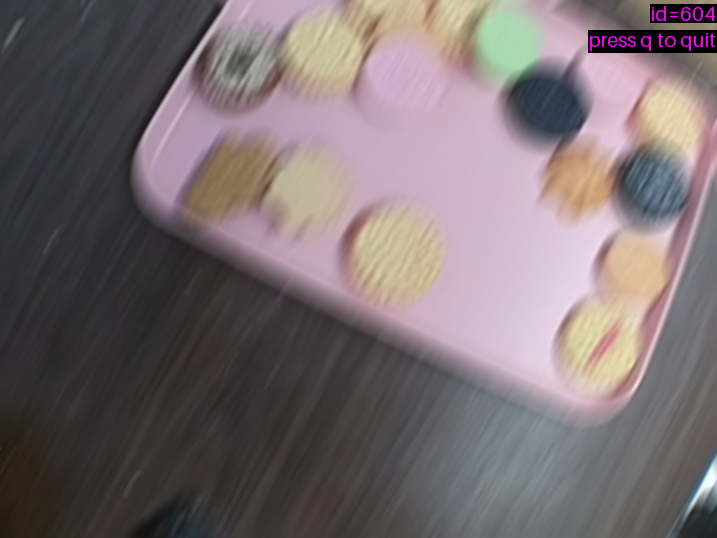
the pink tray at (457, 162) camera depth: 30.2 centimetres
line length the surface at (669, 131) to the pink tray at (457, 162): 13.6 centimetres
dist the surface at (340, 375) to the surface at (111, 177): 16.7 centimetres
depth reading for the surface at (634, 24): 31.6 centimetres
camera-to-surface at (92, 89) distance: 29.9 centimetres
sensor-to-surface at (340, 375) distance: 29.3 centimetres
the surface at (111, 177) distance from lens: 29.5 centimetres
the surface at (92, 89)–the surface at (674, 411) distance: 40.0 centimetres
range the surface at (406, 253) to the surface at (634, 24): 22.1 centimetres
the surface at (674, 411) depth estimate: 30.0 centimetres
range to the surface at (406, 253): 28.6 centimetres
